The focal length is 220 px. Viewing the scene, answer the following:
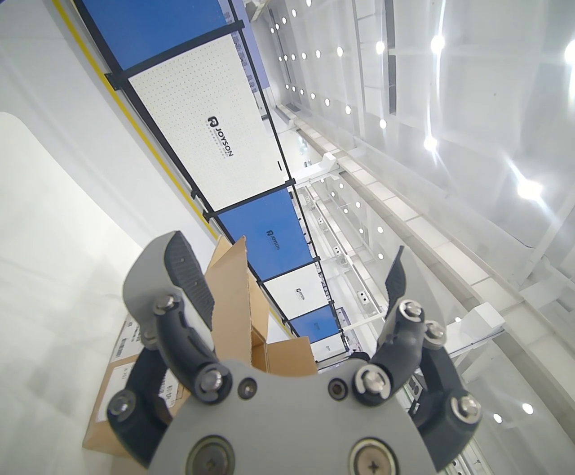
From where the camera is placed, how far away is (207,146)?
7.222 ft

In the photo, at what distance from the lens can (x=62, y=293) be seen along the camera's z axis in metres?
0.297

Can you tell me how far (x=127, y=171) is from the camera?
1525 millimetres

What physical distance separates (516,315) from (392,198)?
4.138m

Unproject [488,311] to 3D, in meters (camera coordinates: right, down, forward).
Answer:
(4.157, 1.567, 4.313)

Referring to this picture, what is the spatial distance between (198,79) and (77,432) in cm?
236.6

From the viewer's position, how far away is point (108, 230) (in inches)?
16.57

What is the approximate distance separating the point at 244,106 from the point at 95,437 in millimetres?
2388

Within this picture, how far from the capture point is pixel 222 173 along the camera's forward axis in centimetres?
241.8

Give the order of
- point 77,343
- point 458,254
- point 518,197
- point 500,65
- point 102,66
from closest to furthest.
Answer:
point 77,343 < point 102,66 < point 500,65 < point 518,197 < point 458,254

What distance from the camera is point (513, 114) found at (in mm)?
3160

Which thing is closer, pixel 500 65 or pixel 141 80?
pixel 141 80

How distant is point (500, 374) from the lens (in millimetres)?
4377

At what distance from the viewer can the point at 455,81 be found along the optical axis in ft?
12.364

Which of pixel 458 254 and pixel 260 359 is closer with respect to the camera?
pixel 260 359

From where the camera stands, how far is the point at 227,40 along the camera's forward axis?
172.5cm

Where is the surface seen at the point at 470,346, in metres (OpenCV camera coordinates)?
(4.033, 2.485, 4.641)

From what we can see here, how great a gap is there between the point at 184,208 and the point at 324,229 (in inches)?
236.31

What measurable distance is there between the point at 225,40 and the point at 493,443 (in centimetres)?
936.6

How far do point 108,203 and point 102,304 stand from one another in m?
1.239

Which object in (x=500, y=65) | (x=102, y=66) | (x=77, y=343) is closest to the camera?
(x=77, y=343)

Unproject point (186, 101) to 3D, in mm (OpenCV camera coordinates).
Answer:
(-985, -1251, 1917)

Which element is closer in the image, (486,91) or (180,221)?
(180,221)
